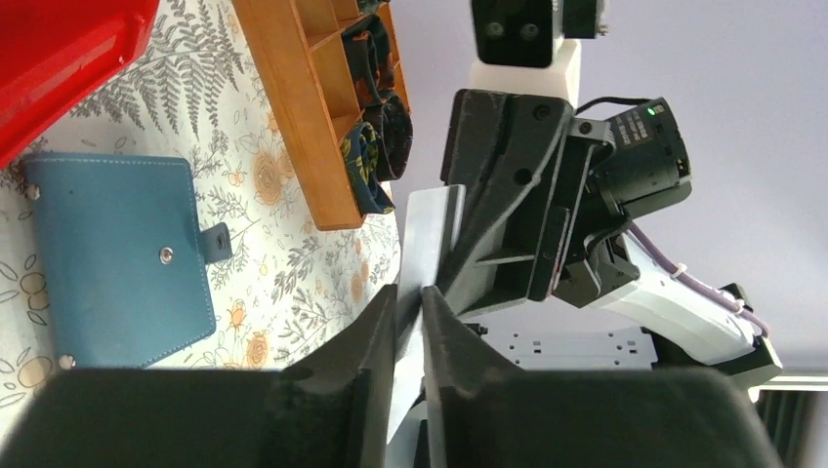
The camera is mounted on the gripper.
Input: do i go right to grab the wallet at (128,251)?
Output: No.
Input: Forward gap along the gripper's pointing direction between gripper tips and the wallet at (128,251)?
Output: It's 4.2 centimeters.
